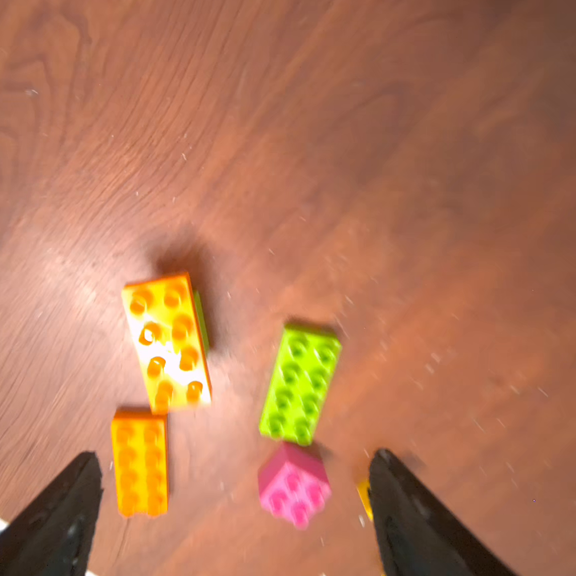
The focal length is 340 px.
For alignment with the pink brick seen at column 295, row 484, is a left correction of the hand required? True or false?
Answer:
false
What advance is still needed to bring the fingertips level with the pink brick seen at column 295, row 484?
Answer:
6.7 cm
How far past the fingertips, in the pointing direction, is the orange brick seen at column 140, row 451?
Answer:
7.6 cm
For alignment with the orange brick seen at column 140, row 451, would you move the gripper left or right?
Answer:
left
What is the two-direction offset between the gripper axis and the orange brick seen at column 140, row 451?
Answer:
6.0 cm to the left; 8.9 cm down
